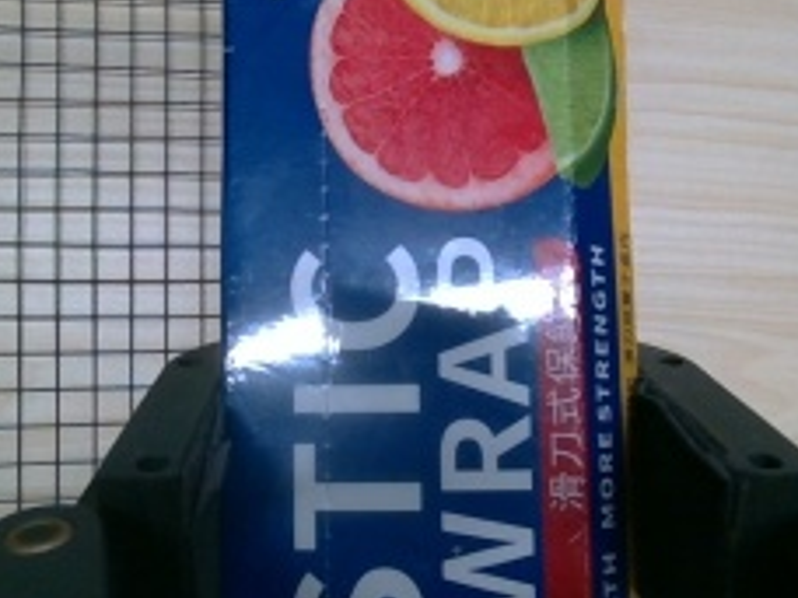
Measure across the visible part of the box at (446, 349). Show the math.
True size ≈ 4.5 cm
Endpoints: (229, 349), (631, 349)
Apparent size = 631 - 229 = 402 px
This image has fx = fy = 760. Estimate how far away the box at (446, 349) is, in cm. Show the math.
Depth = focal length × true size / apparent size = 760 × 4.5 / 402 = 8.5 cm
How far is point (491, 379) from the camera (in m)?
0.084
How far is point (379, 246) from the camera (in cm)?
8.5
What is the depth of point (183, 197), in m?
0.281
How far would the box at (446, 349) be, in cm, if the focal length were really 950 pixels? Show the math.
Depth = focal length × true size / apparent size = 950 × 4.5 / 402 = 10.6 cm
